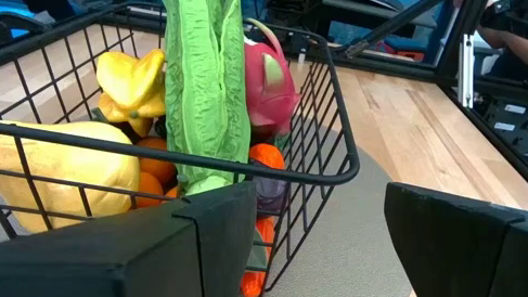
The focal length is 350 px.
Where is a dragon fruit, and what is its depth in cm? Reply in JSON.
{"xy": [270, 87], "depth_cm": 35.6}
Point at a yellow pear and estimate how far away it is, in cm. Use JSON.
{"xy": [61, 162], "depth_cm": 22.2}
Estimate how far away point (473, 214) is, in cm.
7.1
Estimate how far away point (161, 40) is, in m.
0.644
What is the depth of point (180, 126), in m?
0.245
